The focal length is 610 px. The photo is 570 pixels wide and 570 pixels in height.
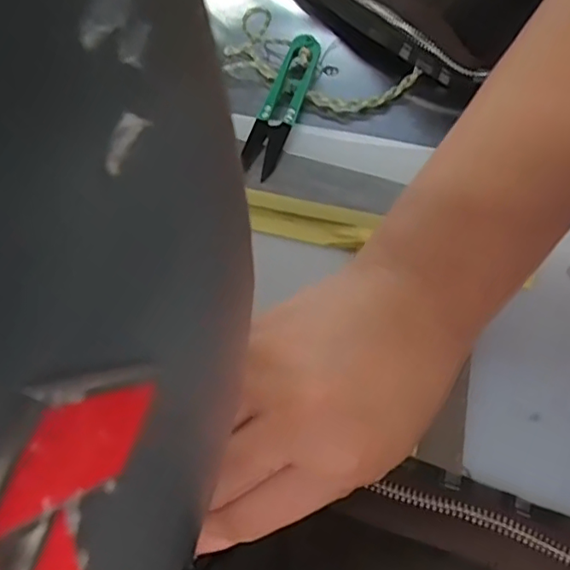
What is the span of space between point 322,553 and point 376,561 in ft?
0.068

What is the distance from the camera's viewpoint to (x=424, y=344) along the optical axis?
220 millimetres

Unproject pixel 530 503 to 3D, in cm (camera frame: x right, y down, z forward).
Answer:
(9.9, 8.8, 24.6)

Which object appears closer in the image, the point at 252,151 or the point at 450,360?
the point at 450,360

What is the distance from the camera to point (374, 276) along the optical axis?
0.762 feet

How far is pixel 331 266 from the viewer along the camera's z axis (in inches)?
12.27

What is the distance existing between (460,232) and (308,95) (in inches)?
6.80

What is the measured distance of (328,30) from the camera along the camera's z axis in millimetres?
403

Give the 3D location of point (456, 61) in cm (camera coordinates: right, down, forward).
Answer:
(10.0, -12.9, 35.5)

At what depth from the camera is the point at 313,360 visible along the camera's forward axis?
0.665 feet

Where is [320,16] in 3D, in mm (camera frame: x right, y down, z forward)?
(24, -180, 410)

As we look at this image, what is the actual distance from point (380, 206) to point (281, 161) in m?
0.061

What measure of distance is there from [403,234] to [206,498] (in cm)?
12.2

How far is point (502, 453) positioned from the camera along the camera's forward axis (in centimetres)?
25.8

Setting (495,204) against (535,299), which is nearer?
(495,204)

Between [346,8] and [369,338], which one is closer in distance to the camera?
[369,338]

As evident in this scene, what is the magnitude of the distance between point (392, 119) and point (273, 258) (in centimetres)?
11.4

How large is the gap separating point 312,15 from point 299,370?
29.9 centimetres

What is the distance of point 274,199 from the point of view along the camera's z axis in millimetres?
324

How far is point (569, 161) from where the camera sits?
0.233 m

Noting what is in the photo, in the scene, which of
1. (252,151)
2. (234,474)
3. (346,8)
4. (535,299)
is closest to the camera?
(234,474)

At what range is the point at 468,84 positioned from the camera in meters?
0.363

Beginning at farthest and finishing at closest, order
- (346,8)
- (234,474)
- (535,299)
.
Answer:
(346,8), (535,299), (234,474)
